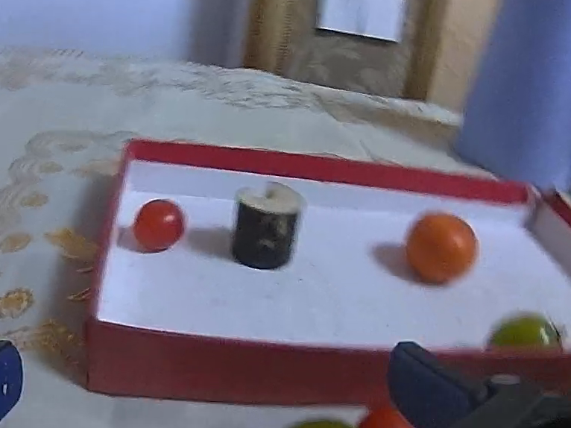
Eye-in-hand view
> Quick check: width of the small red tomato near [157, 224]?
Just about 2.9 cm.
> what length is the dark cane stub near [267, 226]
My estimate is 4.7 cm.
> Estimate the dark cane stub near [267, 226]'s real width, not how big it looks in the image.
About 3.2 cm.
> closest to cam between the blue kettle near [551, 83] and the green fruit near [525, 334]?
Closer: the green fruit
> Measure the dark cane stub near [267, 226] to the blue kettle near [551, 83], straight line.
The distance is about 37.6 cm.
